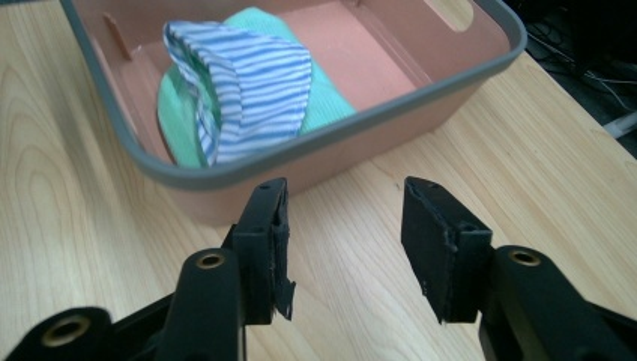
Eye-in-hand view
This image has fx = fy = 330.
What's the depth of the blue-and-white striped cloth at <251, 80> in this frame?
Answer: Roughly 0.240 m
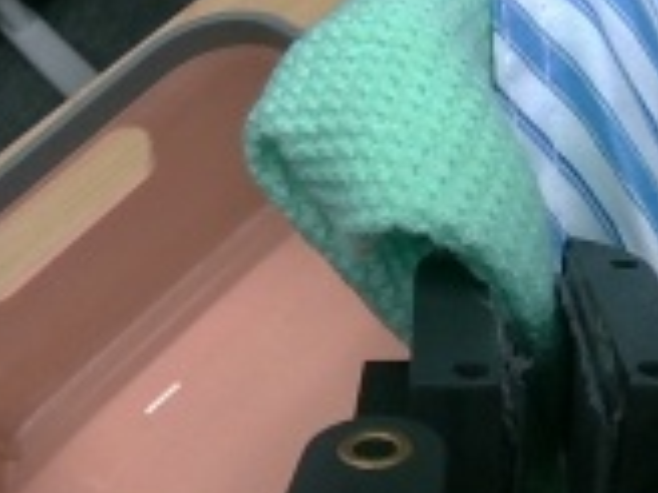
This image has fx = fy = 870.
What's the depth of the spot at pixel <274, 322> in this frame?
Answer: Roughly 0.345 m
